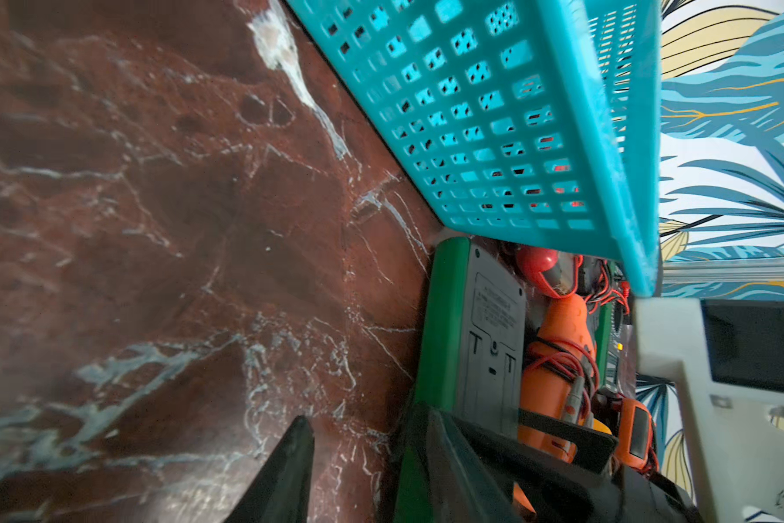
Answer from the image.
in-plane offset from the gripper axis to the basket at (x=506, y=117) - Right: 5 cm and up: 8 cm.
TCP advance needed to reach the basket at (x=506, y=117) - 6 cm.
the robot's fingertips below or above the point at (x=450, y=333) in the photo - Below.
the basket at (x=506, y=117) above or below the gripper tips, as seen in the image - Above.
